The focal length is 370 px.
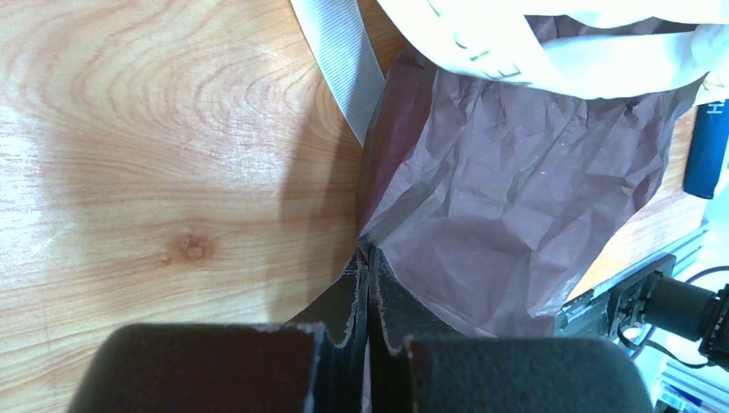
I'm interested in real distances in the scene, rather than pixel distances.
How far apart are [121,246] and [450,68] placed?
0.429 ft

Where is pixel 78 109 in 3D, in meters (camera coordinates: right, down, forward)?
(-0.078, -0.027, 0.098)

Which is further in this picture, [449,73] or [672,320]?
[672,320]

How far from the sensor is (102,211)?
107 millimetres

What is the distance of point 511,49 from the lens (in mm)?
133

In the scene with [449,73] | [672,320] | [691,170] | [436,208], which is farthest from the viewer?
[691,170]

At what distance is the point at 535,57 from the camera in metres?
0.139

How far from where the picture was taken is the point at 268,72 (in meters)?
0.125

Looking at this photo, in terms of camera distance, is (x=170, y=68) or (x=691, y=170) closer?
(x=170, y=68)

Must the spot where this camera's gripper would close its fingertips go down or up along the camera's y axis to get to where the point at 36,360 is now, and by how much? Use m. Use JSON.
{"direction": "down", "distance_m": 0.026}

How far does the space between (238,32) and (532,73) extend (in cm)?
11.1

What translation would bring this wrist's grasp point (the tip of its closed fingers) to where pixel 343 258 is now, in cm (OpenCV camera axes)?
(-1.1, 0.4, 1.7)

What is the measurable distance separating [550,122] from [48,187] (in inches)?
9.24

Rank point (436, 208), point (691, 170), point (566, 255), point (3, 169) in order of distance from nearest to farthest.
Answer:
point (3, 169) < point (436, 208) < point (566, 255) < point (691, 170)

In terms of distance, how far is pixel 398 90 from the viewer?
6.11 inches

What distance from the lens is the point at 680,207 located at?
1.639 feet

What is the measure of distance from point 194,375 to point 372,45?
14.2cm

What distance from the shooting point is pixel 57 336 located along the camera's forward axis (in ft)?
0.353

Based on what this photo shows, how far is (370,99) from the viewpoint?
0.153 m

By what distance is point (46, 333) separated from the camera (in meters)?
0.106

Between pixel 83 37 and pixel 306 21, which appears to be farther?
pixel 306 21

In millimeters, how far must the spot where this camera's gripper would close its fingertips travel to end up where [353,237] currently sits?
19

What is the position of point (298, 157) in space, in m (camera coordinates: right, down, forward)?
(-0.027, -0.020, 0.140)

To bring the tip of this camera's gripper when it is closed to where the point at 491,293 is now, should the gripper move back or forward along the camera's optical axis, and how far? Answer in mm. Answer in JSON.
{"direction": "forward", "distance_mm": 72}

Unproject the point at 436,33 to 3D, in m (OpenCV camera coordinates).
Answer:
(0.022, -0.061, 0.128)

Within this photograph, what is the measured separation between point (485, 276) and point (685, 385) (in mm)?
681

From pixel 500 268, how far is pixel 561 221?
0.064m
